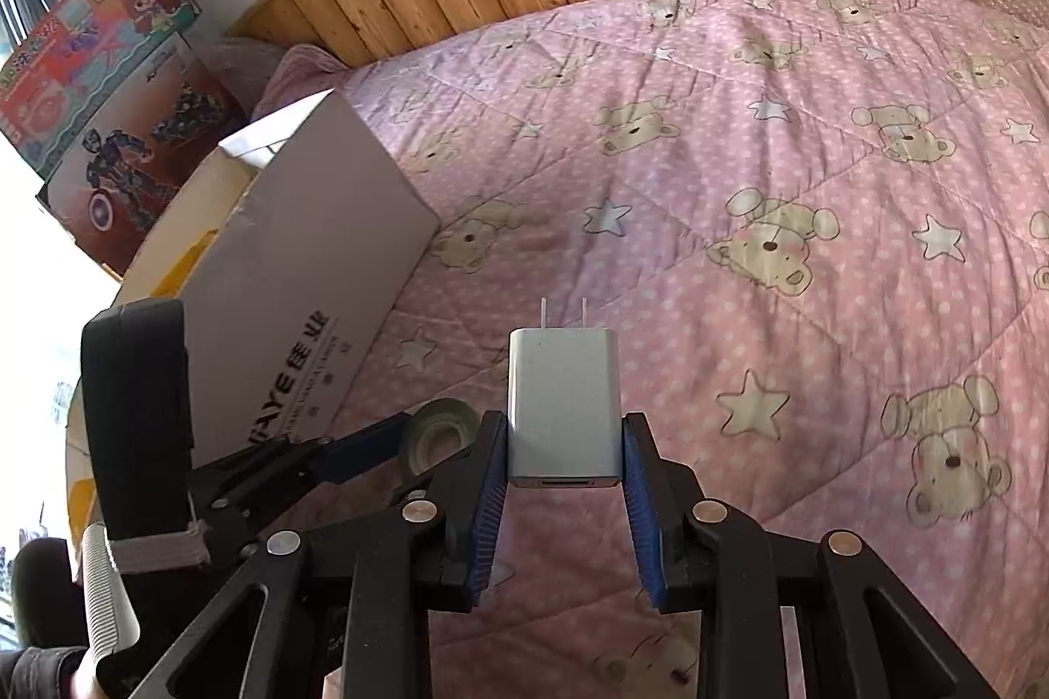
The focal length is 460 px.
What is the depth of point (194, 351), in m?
0.157
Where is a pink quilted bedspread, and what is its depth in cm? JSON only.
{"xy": [829, 213], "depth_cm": 19.3}
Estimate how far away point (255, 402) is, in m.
0.190
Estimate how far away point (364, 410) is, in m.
0.235
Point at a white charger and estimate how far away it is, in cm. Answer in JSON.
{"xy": [564, 381], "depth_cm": 11.8}
